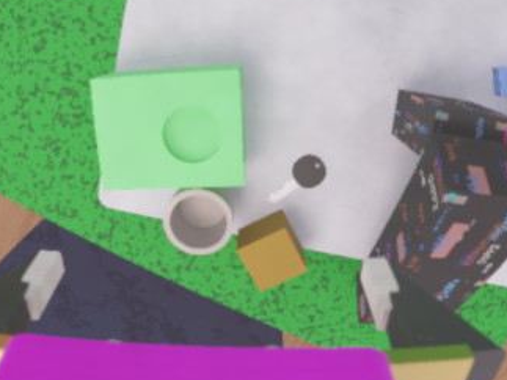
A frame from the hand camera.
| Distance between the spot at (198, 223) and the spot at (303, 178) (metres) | 0.09m |
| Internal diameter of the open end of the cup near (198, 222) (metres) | 0.04m |
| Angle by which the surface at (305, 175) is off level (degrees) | 0 degrees |
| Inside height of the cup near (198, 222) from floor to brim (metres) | 0.03m |
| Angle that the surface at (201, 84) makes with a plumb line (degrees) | 90 degrees |
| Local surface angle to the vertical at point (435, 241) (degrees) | 57 degrees |
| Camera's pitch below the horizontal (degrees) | 71 degrees |
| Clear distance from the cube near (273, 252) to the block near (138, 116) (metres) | 0.04m |
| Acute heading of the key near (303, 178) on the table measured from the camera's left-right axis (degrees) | 46 degrees |
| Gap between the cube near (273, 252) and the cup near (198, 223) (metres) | 0.01m |
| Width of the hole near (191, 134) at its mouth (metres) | 0.04m |
